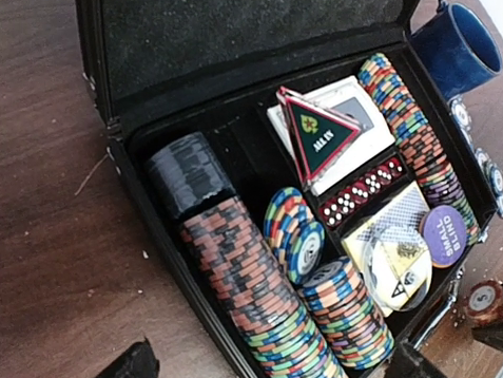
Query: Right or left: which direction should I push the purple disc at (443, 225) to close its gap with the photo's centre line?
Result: Left
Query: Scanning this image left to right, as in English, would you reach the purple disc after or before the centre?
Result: After
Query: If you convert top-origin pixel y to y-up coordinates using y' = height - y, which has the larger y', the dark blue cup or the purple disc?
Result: The dark blue cup
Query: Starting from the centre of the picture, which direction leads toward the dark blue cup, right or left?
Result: Right
